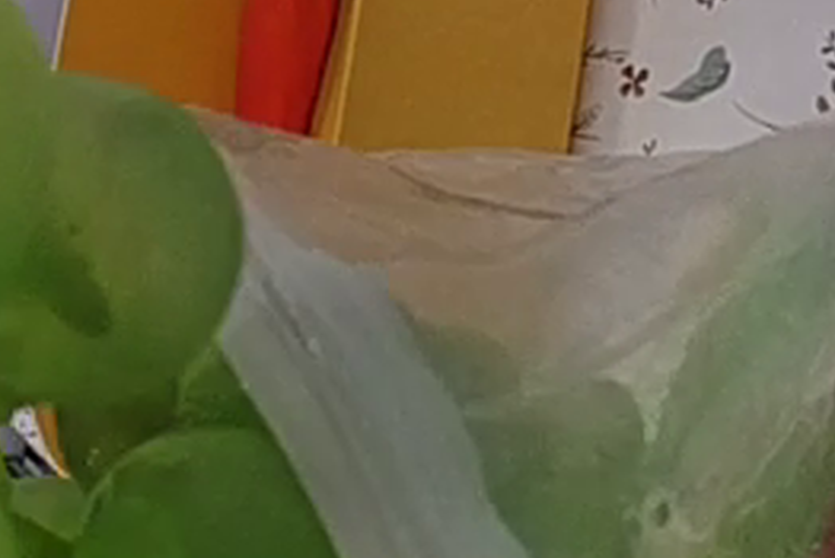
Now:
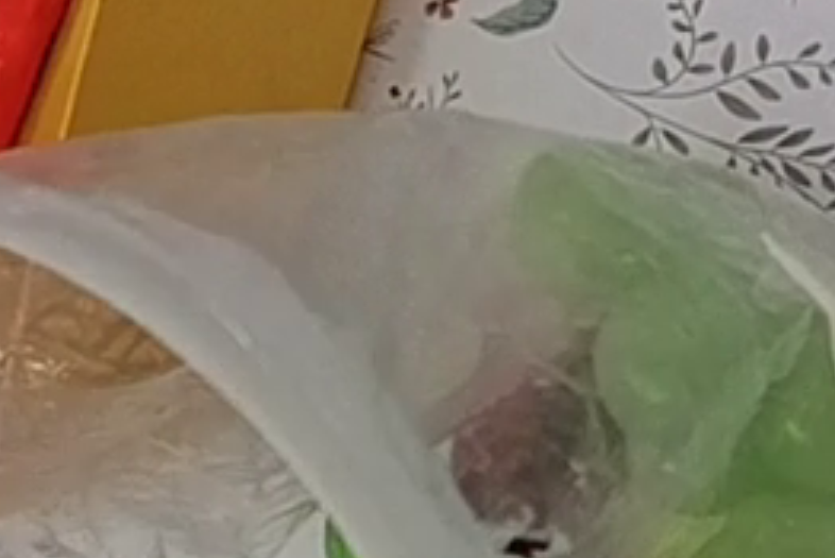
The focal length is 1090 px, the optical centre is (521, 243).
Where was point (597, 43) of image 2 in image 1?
[767, 92]
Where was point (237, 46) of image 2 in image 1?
[463, 130]
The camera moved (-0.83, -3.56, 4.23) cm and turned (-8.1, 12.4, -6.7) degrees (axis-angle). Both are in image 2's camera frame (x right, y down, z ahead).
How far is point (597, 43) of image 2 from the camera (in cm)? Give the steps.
Same point in image 1: (767, 92)
Lens distortion: small
Corrected for the turn = (767, 92) rotated by (8.1, -12.4, 6.7) degrees = (556, -47)
Shift in y = -47 - 43 = -90 px
Pixels from centre = -47 - 243 = -290 px
Depth = (focal length × move down - pixels from centre × move ahead) / shift = (1090 × (-3.56) - (-290) × 4.23) / (-90) = (-3880.4 - (-1226.7)) / (-90) = -2653.7 / (-90) = 29.5 cm
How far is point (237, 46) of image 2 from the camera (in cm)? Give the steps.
Same point in image 1: (463, 130)
Lens distortion: too large to triangulate
Depth by eye ≈ 27.0 cm
